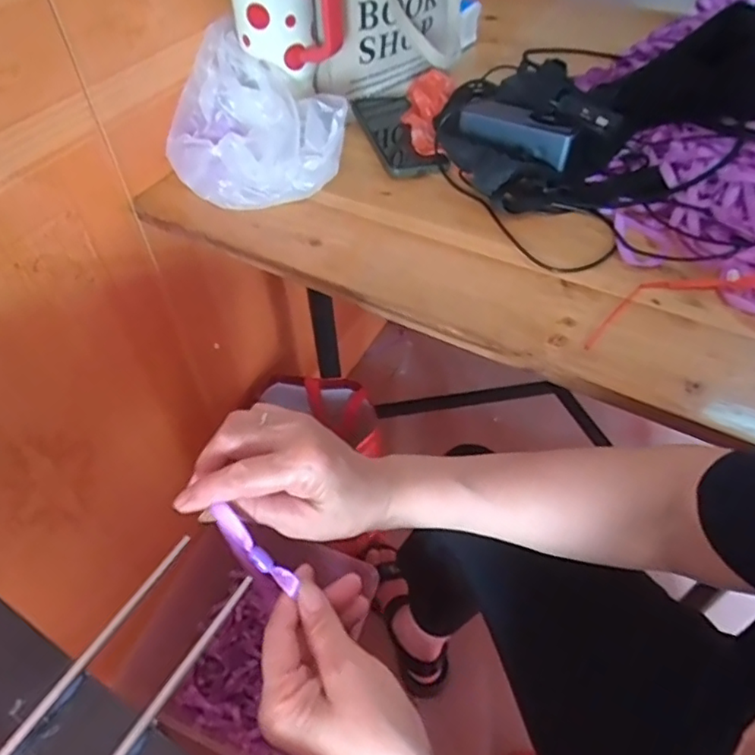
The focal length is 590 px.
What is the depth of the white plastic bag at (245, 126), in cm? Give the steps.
Edges: (190, 72), (336, 175)
Actual span ≈ 19.1 cm
Span in the image = √((336 − 190)² + (175 − 72)²) = 179 px
Depth = focal length × actual span ÷ span in the image = 590 × 19.1 ÷ 179 = 63.0 cm
